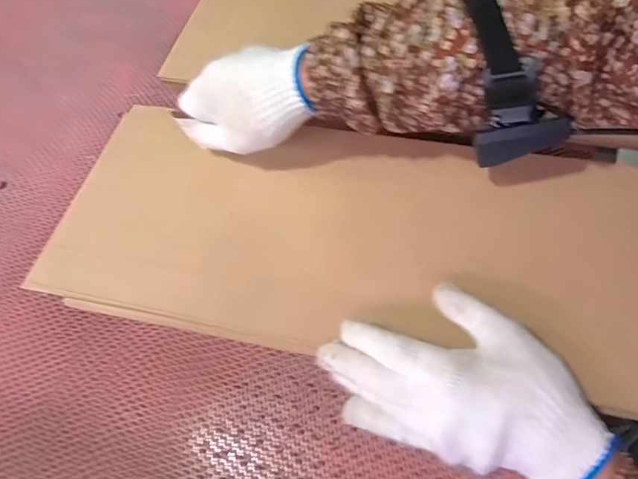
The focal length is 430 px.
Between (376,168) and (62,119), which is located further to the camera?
(62,119)

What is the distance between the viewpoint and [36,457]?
1.192 feet

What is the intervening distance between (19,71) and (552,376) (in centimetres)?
65.8

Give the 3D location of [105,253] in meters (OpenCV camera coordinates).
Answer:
(-0.180, 0.011, 0.396)

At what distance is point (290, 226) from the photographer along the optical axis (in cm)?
39.3

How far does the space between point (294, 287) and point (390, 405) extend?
0.397 feet

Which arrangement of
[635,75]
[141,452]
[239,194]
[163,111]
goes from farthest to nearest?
[163,111], [239,194], [141,452], [635,75]

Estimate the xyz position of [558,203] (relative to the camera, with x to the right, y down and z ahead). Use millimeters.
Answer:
(205, -31, 346)

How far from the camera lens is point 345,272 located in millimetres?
366

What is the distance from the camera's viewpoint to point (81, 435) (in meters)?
0.368

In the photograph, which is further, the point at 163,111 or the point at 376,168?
the point at 163,111

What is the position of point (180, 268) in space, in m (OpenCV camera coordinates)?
(-0.114, 0.023, 0.381)

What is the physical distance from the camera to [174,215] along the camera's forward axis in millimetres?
402

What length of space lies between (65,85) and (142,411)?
39.9 cm

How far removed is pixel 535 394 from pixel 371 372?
10.6cm

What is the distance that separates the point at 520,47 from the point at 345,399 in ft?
0.921

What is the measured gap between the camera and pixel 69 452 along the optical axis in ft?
1.192

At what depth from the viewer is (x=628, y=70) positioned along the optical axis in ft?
0.786

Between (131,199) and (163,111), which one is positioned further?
(163,111)

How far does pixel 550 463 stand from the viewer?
250 millimetres

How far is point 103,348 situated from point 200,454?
0.412 ft

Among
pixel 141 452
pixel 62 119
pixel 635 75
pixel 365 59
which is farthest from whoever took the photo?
pixel 62 119

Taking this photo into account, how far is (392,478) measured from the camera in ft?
1.017
